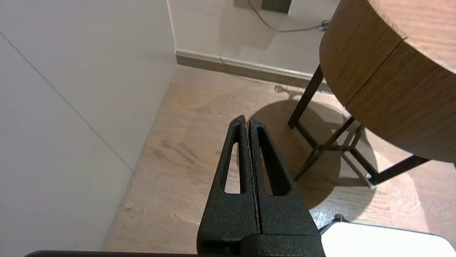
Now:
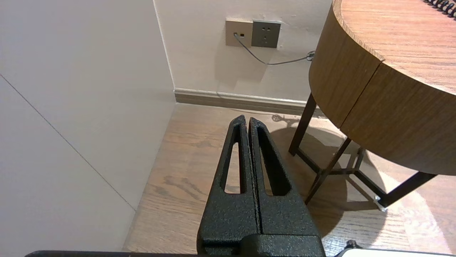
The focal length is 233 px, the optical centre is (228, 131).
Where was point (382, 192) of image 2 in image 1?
[373, 171]
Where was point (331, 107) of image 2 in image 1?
[340, 84]
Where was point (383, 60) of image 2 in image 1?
[405, 38]
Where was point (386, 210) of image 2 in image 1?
[375, 187]
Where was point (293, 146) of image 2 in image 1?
[293, 119]
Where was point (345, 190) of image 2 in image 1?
[338, 166]
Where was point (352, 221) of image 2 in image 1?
[341, 196]
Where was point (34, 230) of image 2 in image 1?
[33, 184]
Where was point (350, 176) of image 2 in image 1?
[345, 153]
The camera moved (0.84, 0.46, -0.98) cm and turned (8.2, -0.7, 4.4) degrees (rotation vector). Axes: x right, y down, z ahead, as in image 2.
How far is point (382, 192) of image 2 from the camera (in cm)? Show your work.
Match in image 1: (373, 171)
Lens distortion: small
With the camera's turn undone = (373, 171) rotated by (-8.2, 0.7, -4.4) degrees = (386, 195)
Shift in x = 386 − 382 = 4 px, too small to triangulate
Depth by eye ≈ 76.1 cm
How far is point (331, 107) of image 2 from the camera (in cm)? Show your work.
Match in image 1: (340, 84)
Lens distortion: small
With the camera's turn undone = (340, 84) rotated by (-8.2, 0.7, -4.4) degrees = (339, 109)
Shift in x = 339 − 331 = 8 px, too small to triangulate
Depth by eye ≈ 42.9 cm
